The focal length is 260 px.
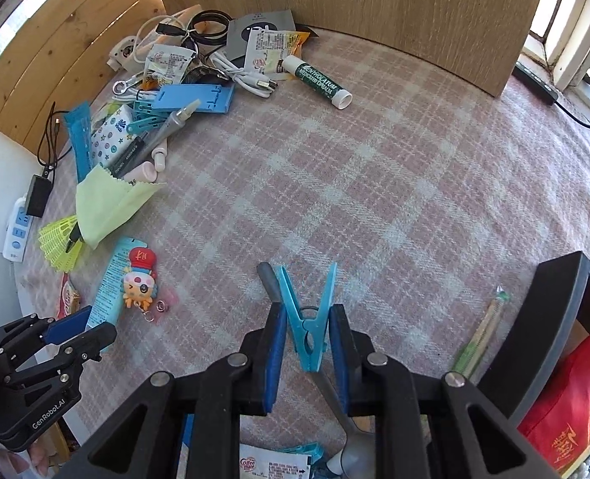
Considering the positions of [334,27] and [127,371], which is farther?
[334,27]

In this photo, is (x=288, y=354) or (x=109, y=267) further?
(x=109, y=267)

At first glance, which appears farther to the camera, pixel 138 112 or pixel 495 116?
pixel 138 112

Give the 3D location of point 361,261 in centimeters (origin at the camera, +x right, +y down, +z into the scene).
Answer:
(4.0, 1.3, 15.1)

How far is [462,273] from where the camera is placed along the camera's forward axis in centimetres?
13.4

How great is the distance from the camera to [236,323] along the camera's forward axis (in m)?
0.160

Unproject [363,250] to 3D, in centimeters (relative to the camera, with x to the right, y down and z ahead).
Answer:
(4.1, 0.7, 15.2)

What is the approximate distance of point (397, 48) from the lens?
0.182 metres

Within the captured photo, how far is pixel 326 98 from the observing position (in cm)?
18.5

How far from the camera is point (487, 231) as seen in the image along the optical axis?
0.134 m

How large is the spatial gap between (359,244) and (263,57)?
19.3 centimetres

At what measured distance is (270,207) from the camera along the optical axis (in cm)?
17.3

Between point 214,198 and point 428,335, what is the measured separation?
0.568ft

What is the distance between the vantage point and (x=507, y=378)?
0.295 feet

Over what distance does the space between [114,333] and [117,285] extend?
0.039 metres

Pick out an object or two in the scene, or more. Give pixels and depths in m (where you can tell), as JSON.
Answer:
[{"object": "red pouch", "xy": [571, 404]}, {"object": "metal spoon", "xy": [348, 425], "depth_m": 0.127}, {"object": "tube", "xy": [110, 282], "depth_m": 0.173}, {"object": "black shelf", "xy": [559, 320]}, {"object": "blue clothespin", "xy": [308, 324], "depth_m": 0.120}]

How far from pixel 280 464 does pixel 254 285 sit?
0.121 metres

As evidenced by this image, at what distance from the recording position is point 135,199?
0.589ft
